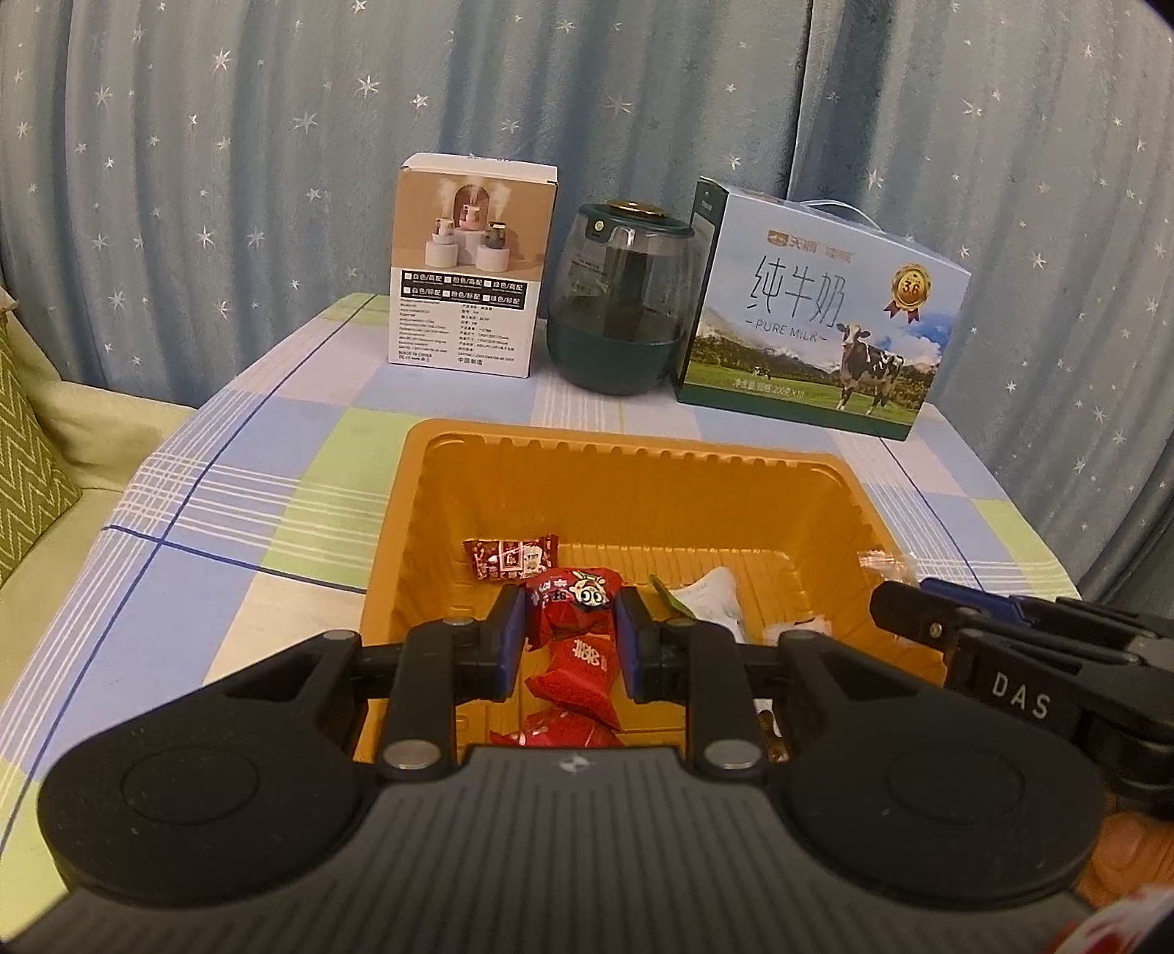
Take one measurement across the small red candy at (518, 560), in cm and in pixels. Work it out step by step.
True size ≈ 4.7 cm
Opposite edges: (471, 563), (557, 558)
Apparent size = √((557 − 471)² + (563 − 558)²) = 86 px
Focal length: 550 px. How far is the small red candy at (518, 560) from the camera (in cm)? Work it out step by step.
Depth = focal length × true size / apparent size = 550 × 4.7 / 86 = 30.1 cm
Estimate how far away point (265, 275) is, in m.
0.680
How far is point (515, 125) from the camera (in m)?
0.556
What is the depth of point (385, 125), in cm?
55.3
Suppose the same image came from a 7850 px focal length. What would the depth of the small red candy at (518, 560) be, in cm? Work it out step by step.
Depth = focal length × true size / apparent size = 7850 × 4.7 / 86 = 429.0 cm
